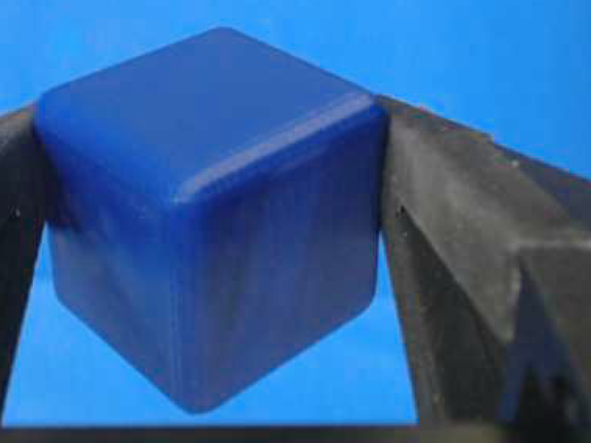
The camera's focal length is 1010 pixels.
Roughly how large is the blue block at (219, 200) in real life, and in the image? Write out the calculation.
Actual span ≈ 5.1 cm
Opposite edges: (164, 49), (279, 362)
Span in the image = √((279 − 164)² + (362 − 49)²) = 333 px
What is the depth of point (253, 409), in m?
0.345
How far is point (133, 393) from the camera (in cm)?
33.8
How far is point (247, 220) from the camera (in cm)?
13.3
